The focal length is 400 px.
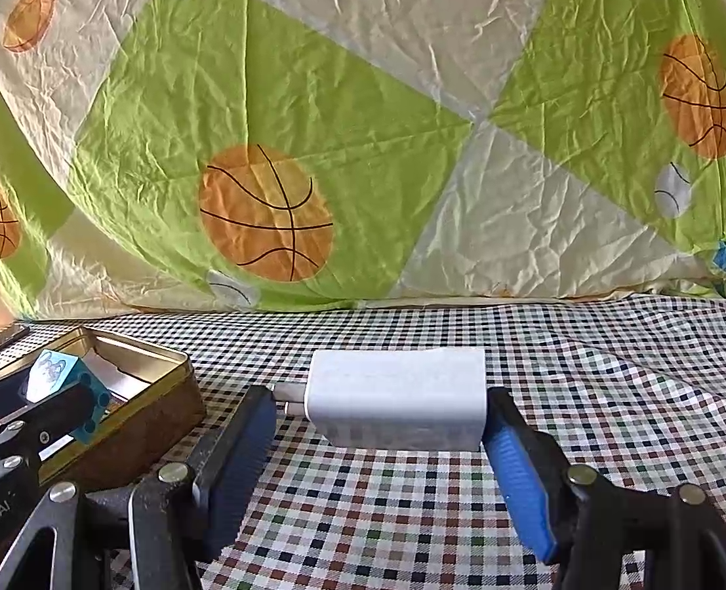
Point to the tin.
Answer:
(141, 354)

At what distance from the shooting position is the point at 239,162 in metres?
0.410

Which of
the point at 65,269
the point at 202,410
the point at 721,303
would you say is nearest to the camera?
the point at 202,410

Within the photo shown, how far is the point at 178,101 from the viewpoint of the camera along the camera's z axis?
38.8 centimetres

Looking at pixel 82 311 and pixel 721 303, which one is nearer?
pixel 721 303

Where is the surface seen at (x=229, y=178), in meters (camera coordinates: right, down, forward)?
(-0.148, -0.128, 0.417)

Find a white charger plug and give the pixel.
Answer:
[397,394]

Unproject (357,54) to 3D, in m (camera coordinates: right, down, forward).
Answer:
(-0.008, -0.247, 0.362)

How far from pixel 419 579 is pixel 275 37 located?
1.556ft

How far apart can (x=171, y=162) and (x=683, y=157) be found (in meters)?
0.609

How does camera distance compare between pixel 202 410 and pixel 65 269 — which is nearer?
pixel 202 410

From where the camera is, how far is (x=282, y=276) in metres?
0.456

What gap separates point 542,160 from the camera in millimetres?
380

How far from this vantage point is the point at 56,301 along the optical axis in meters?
0.505

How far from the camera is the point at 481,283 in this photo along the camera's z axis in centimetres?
44.1

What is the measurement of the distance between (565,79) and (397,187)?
0.737 feet

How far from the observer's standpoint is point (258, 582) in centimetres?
15.7

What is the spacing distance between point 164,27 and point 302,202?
0.285 meters

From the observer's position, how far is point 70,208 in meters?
0.466
